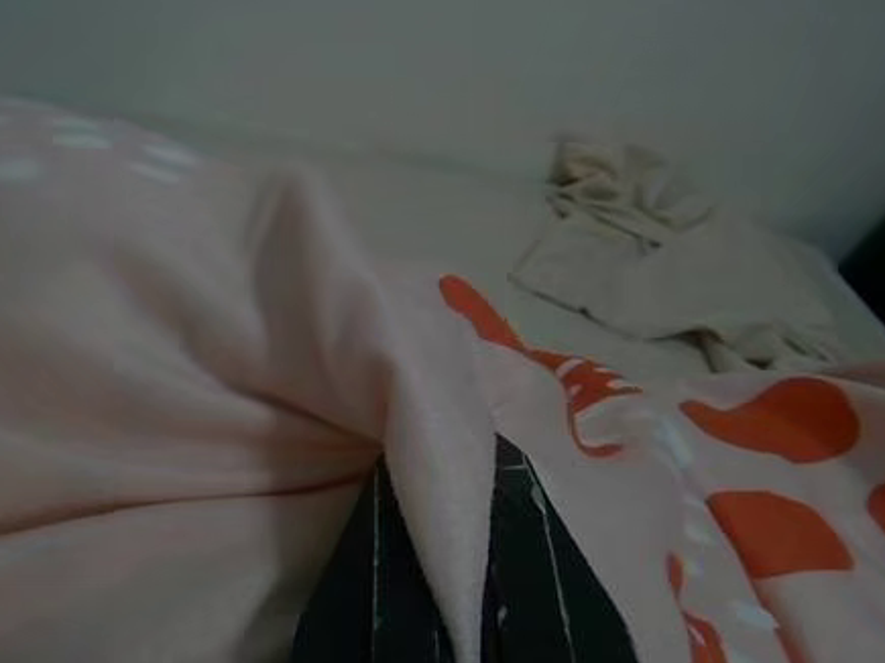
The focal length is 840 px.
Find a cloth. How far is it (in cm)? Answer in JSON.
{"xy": [643, 253], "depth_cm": 97.5}
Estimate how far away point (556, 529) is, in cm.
7.9
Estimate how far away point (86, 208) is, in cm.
12.0
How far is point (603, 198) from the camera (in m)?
1.011
